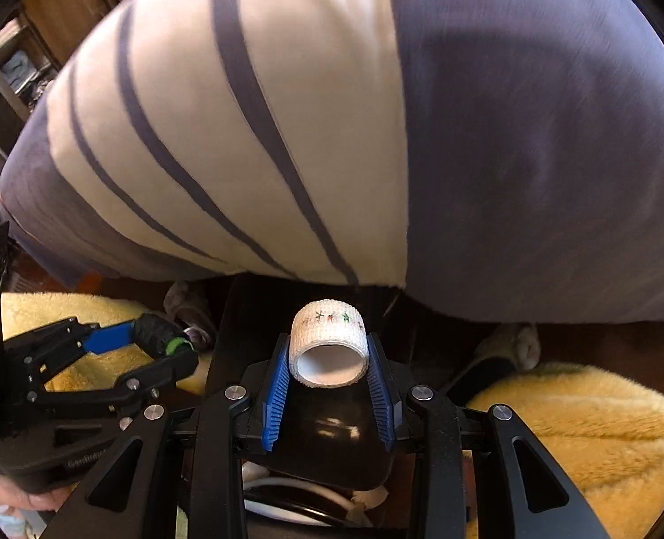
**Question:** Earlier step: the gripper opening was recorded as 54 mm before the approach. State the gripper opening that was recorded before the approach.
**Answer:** 54 mm

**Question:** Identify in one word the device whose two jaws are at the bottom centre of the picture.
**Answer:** gripper

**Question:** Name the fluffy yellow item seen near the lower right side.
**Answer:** a blanket or towel

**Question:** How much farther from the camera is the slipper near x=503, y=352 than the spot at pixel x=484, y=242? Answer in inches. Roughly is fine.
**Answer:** roughly 9 in

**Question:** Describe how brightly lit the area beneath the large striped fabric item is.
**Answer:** dim and shadowy

